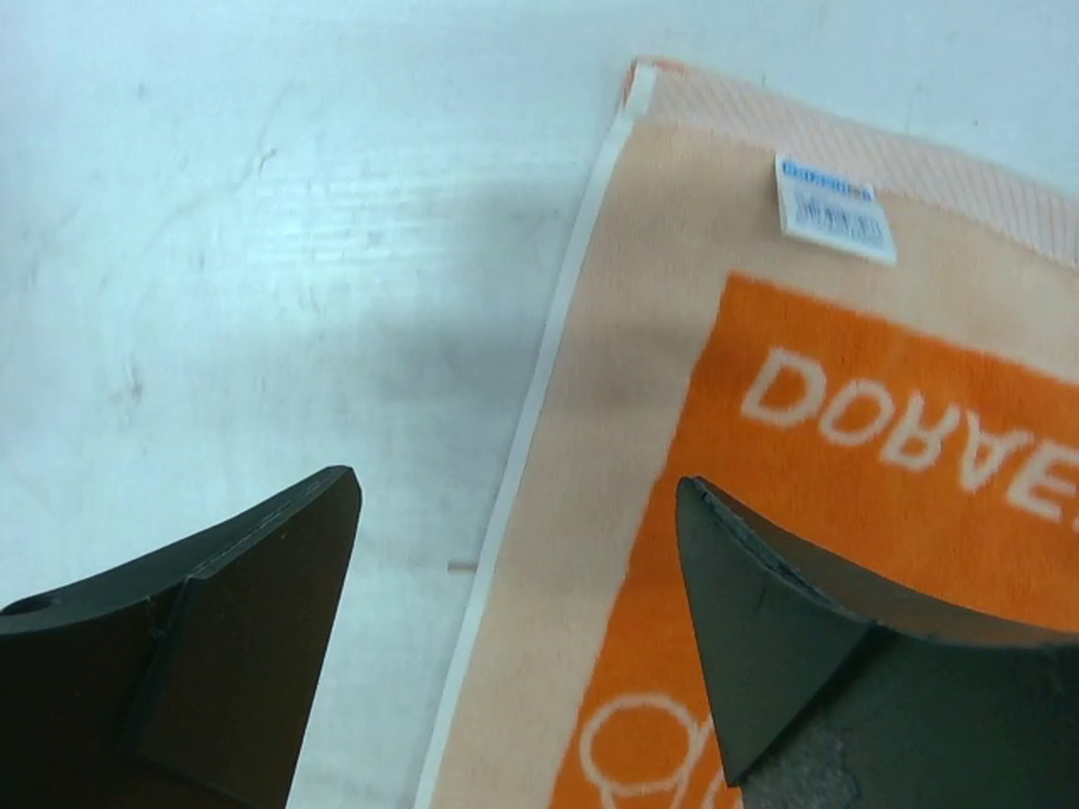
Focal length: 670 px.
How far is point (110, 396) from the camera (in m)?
0.216
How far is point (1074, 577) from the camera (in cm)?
24.4
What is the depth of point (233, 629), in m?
0.092
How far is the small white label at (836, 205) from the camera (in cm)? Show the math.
True size ≈ 2.2 cm
Endpoints: (824, 245), (845, 179)
Size in pixels = √((845 − 824)² + (245 − 179)²) = 69 px
Distance = focal length × true size / size in pixels = 670 × 2.2 / 69 = 21.4 cm
